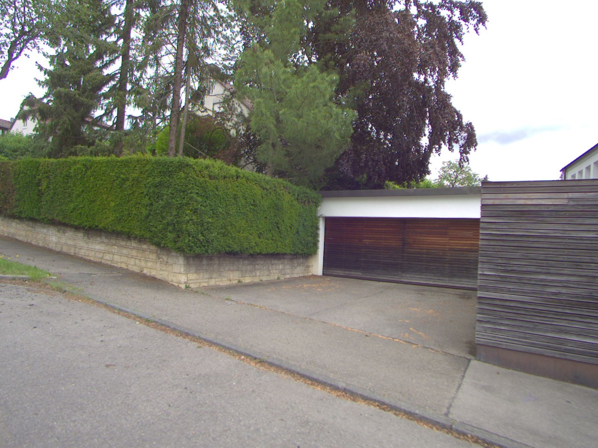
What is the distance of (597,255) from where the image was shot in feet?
13.5

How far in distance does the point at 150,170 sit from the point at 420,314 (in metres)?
6.14

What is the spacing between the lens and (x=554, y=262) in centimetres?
433

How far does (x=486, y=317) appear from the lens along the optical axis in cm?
467

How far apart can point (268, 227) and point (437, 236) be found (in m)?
4.92

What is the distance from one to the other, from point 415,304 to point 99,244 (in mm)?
7718

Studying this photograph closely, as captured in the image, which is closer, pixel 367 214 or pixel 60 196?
pixel 60 196

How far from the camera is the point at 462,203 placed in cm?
995

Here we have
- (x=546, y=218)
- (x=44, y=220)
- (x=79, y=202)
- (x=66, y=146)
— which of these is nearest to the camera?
(x=546, y=218)

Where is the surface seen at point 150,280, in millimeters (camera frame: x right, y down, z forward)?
(-3116, 1146, 7873)

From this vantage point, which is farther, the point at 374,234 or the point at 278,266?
the point at 374,234

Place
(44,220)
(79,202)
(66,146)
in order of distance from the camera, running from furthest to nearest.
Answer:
(66,146)
(44,220)
(79,202)

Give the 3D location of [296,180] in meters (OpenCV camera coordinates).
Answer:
(-0.07, -1.42, 12.69)

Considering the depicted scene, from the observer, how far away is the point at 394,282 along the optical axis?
11.1 meters

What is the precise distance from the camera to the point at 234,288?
8.33m

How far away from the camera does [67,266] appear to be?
8451 millimetres

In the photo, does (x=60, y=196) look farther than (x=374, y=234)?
No

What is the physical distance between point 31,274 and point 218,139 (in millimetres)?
17815

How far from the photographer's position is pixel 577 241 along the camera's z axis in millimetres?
4207

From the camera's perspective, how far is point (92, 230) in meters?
9.49

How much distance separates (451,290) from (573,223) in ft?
20.1

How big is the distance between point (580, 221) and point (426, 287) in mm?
6543

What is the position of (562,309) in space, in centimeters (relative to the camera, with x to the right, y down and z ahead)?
(314, 98, 425)
